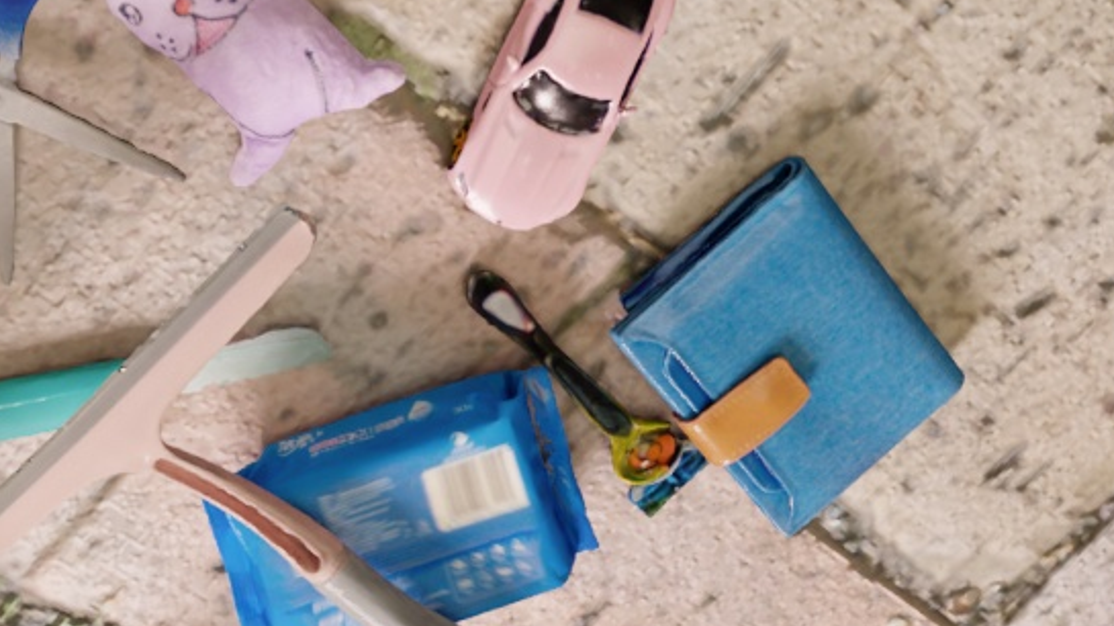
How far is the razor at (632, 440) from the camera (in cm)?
78.4
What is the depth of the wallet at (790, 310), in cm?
78.1
